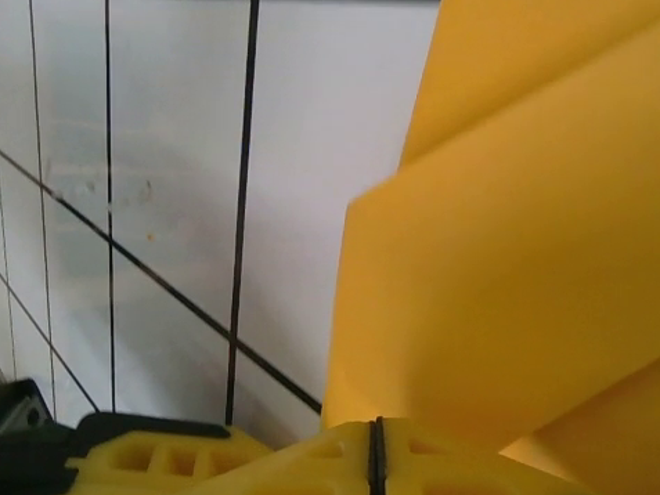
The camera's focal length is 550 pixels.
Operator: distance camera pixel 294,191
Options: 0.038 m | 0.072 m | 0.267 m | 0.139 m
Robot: 0.139 m
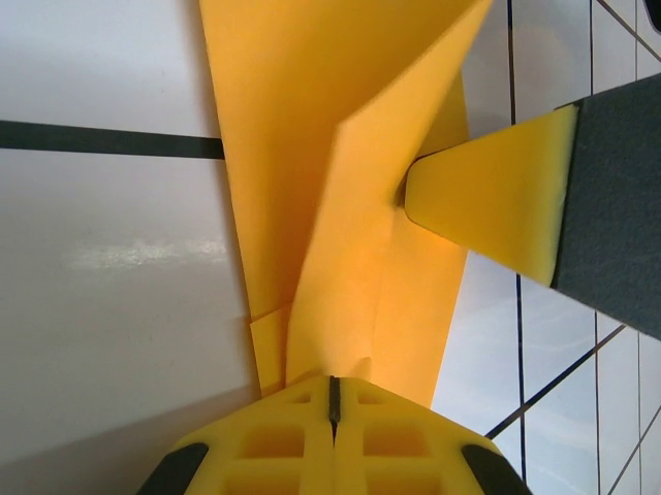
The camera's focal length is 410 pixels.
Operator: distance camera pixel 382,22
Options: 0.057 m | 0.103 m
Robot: 0.103 m
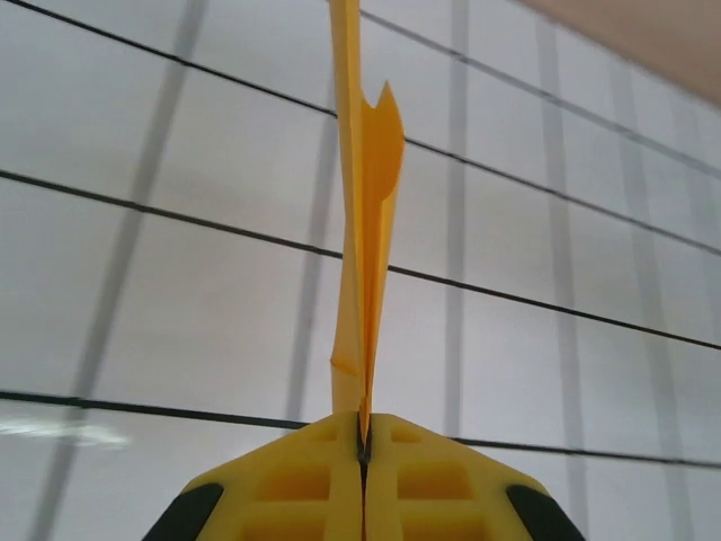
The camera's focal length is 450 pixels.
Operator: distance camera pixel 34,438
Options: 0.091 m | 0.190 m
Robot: 0.190 m
